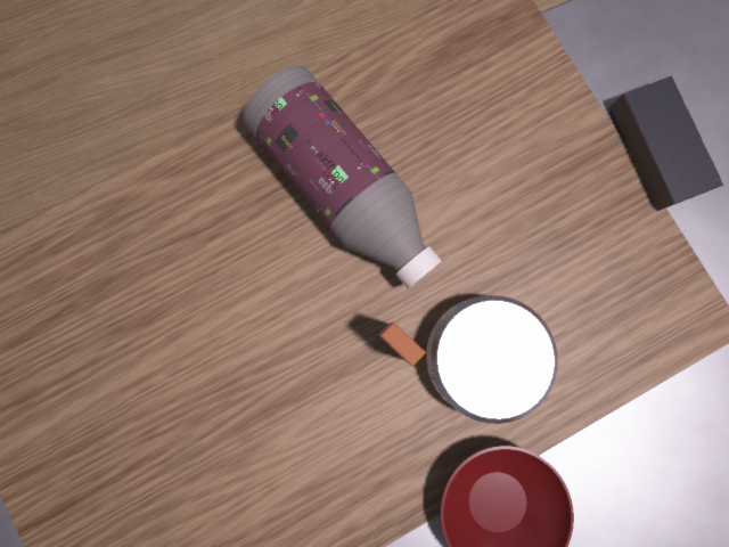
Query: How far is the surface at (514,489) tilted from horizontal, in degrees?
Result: 1°
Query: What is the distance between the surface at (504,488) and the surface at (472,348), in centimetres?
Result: 10.7 cm
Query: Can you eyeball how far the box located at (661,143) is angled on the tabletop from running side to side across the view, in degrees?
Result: 69°
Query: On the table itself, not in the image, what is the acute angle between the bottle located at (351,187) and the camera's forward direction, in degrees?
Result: 37°
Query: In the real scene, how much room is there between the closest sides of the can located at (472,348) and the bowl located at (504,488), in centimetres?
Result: 1.5 cm
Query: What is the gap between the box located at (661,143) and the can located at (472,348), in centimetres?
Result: 12.8 cm
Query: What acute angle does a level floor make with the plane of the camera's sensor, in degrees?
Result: 6°
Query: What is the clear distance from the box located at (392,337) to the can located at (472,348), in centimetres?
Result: 0.8 cm
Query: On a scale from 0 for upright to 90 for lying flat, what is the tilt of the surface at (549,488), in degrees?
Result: 41°
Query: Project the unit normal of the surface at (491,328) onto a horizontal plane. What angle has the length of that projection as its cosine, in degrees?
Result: 90°
